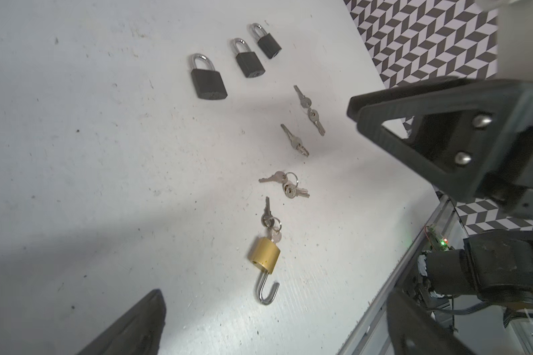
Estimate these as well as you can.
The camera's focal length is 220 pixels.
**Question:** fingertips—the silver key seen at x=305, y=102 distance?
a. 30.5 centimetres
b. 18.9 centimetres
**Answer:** a. 30.5 centimetres

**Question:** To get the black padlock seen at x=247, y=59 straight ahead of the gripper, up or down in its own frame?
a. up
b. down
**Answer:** a. up

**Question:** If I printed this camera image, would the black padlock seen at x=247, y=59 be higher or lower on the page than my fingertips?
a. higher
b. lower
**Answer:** a. higher

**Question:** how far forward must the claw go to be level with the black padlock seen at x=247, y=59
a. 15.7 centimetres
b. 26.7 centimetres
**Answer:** b. 26.7 centimetres

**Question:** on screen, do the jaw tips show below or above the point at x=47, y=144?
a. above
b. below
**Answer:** b. below

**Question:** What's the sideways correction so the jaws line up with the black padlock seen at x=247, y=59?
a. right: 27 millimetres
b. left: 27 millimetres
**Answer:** b. left: 27 millimetres

